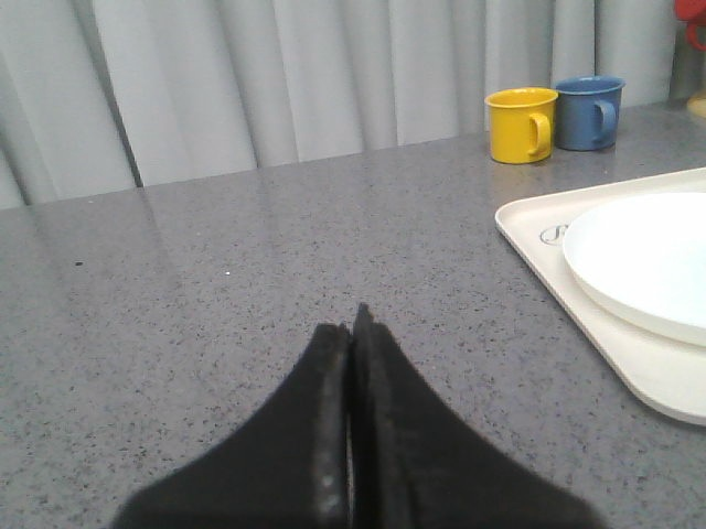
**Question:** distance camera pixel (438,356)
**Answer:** 33.4 centimeters

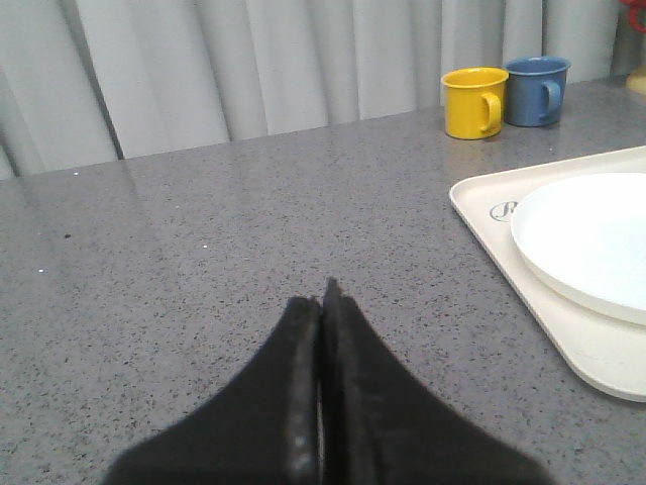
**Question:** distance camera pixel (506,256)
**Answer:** 39.2 centimeters

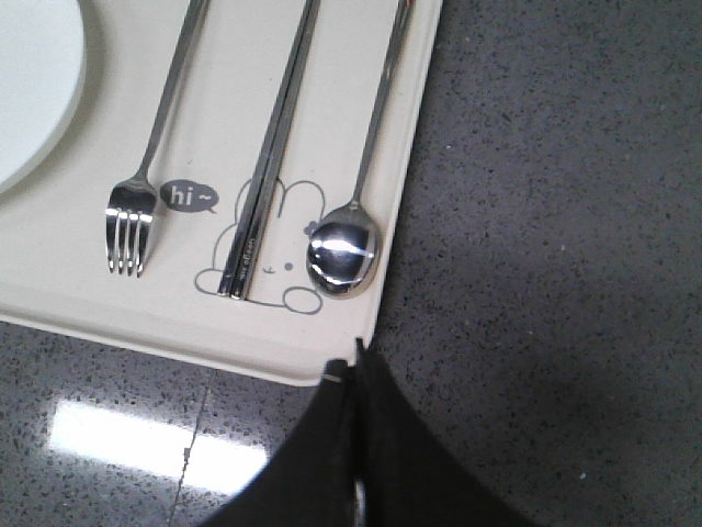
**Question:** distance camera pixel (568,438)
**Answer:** 26.3 centimeters

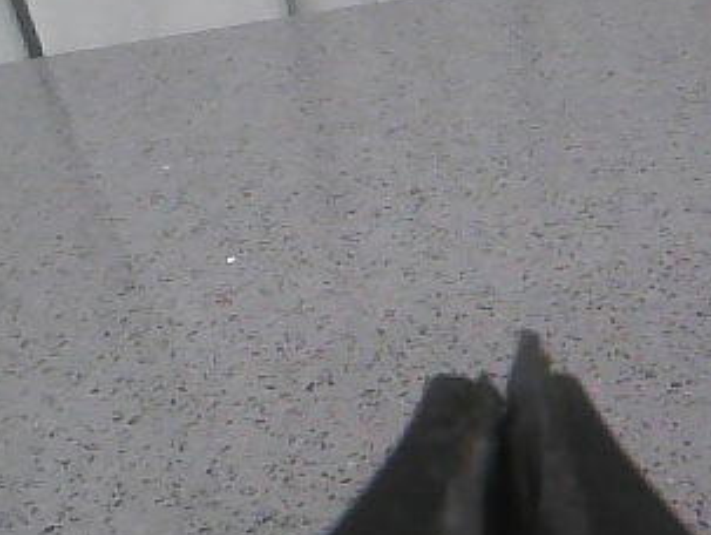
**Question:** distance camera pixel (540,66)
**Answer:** 58.7 centimeters

